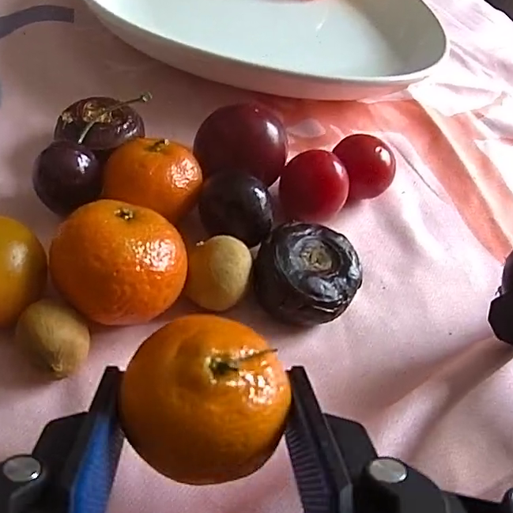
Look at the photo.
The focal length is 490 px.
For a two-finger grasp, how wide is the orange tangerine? About 37 millimetres.
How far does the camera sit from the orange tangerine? About 94 millimetres.
